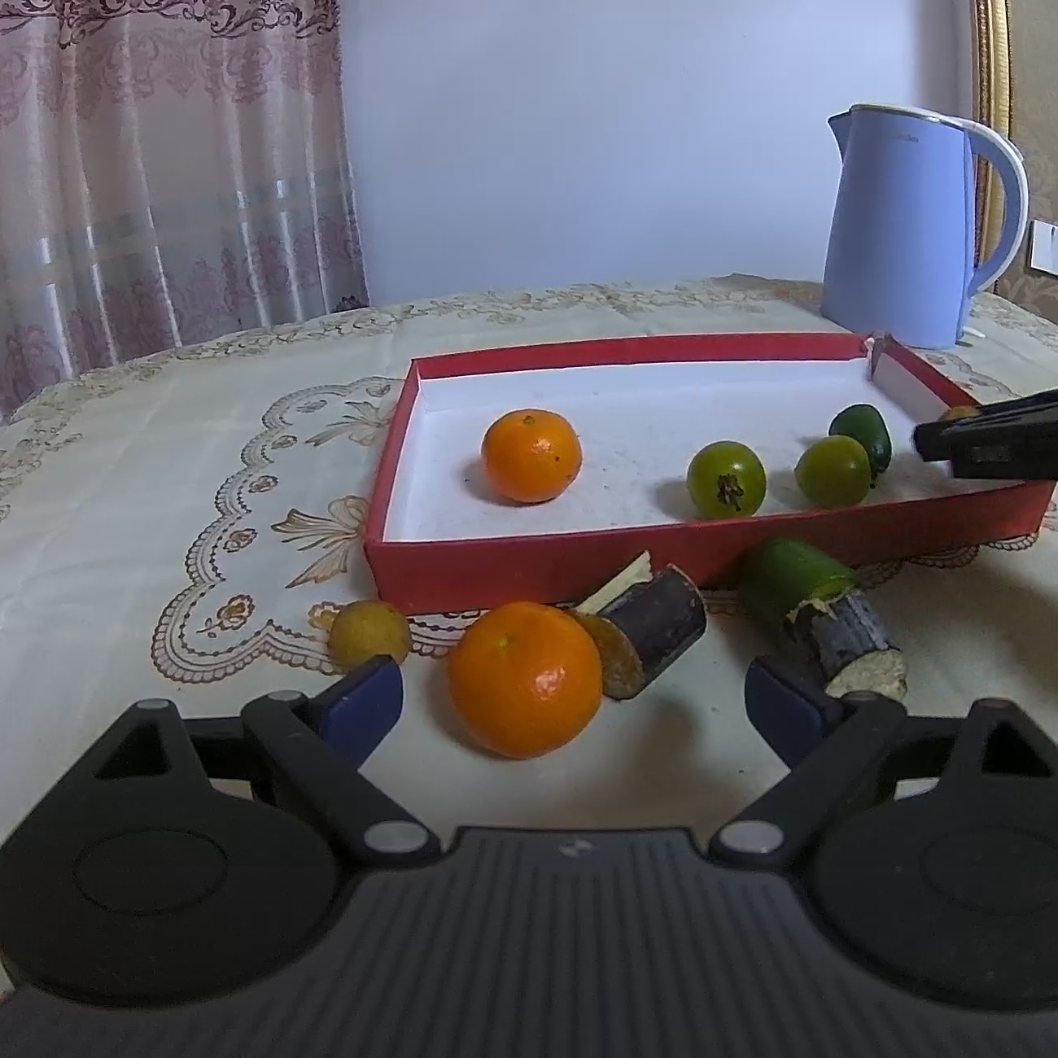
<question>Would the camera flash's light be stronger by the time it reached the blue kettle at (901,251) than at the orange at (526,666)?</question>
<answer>no</answer>
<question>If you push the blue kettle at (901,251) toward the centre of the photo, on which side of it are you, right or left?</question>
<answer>right</answer>
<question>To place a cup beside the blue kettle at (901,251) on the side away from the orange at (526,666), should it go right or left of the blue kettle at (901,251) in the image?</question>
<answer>right</answer>
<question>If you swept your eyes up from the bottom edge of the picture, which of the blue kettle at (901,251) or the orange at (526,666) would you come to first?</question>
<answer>the orange</answer>
